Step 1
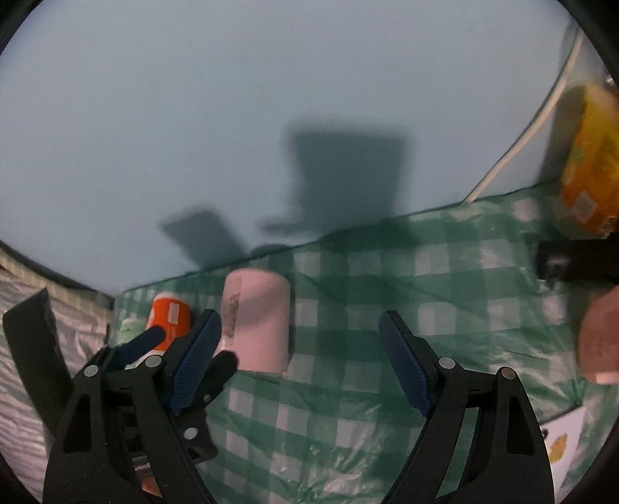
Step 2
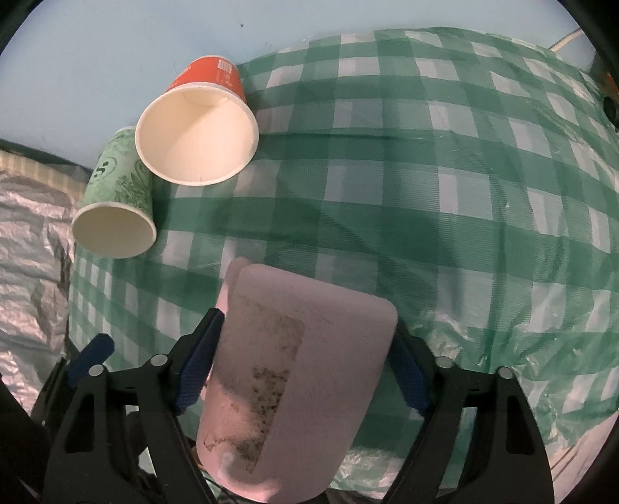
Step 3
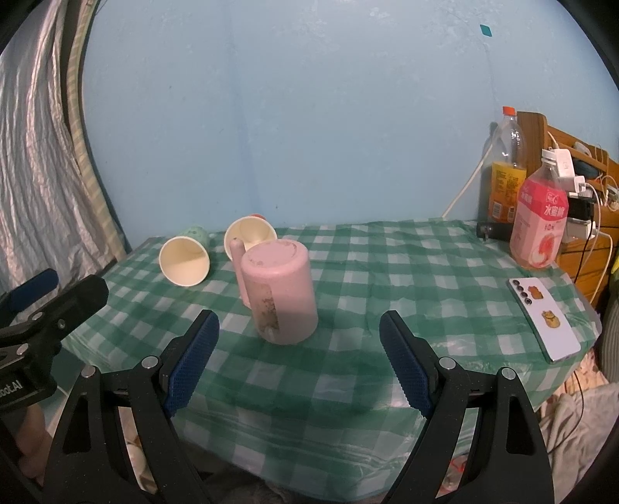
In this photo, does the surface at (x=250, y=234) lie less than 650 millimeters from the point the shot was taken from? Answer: Yes.
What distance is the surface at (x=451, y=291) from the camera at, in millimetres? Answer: 272
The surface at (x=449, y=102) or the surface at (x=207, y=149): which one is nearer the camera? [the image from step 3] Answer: surface at (x=449, y=102)
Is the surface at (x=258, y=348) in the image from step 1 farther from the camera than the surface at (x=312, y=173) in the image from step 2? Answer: Yes.
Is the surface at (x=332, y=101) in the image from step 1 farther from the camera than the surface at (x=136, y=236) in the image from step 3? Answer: No.
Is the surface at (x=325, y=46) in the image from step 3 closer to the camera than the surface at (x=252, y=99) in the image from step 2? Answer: No.
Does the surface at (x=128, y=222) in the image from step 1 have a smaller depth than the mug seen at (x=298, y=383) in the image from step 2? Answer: No.
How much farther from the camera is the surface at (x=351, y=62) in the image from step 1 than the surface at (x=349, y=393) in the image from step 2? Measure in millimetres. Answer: 39
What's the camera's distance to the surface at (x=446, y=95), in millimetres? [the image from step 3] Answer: 339
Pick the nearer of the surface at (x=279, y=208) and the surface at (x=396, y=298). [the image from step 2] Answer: surface at (x=396, y=298)
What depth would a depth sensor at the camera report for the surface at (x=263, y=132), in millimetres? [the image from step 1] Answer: 164
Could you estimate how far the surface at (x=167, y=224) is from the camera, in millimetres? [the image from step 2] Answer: 195
